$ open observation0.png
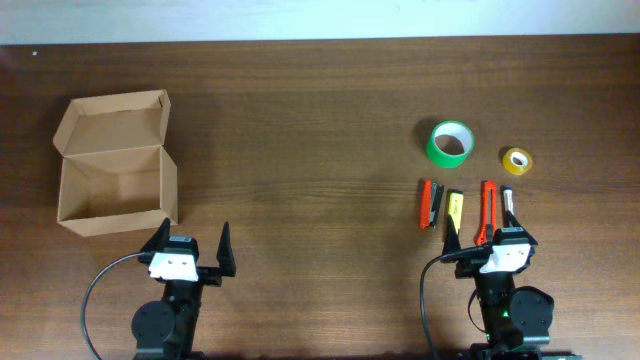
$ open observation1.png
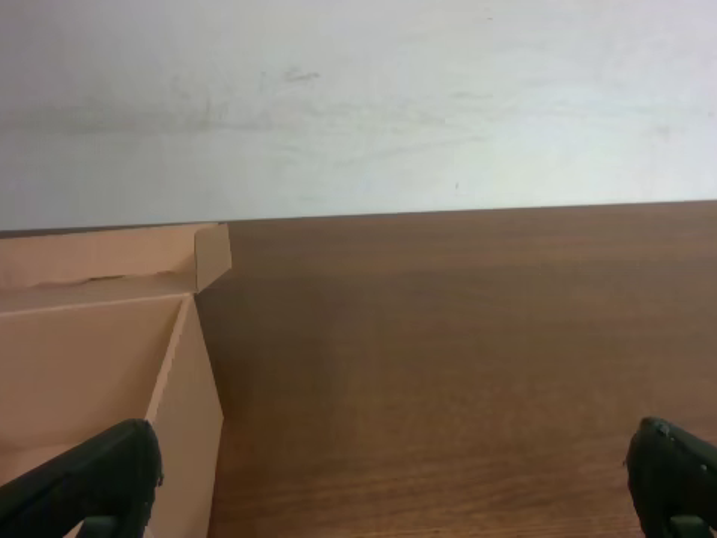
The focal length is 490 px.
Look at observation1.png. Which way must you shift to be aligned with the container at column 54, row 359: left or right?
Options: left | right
left
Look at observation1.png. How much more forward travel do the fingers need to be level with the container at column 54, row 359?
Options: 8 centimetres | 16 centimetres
16 centimetres
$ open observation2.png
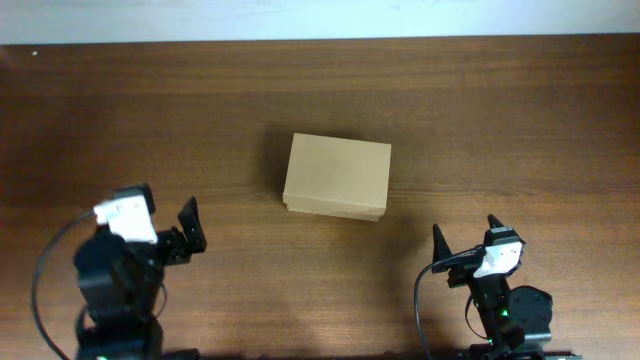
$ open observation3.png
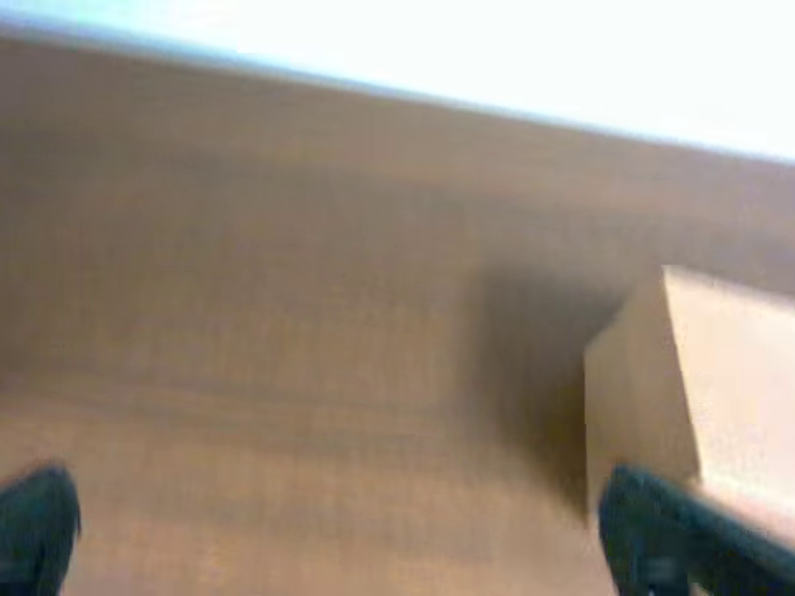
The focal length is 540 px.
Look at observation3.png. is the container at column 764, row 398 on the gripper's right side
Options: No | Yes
Yes
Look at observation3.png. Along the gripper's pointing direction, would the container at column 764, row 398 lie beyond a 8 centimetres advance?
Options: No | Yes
Yes
